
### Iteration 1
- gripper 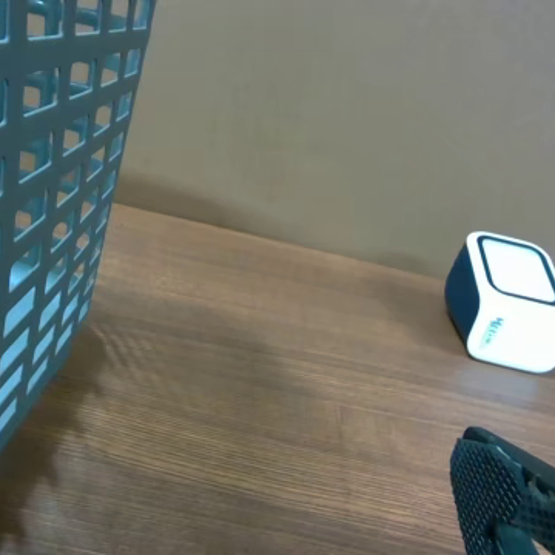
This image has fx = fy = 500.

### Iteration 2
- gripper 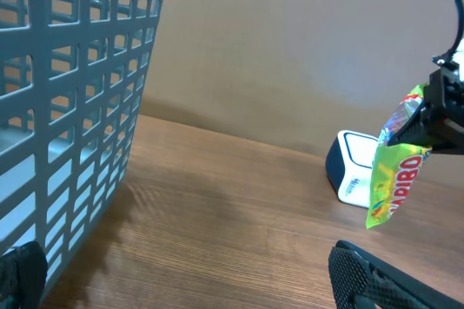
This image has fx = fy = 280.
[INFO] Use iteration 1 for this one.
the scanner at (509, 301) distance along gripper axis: 32.6 cm
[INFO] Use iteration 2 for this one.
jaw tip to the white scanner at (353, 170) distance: 44.1 cm
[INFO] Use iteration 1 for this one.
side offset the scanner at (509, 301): 27.3 cm to the right
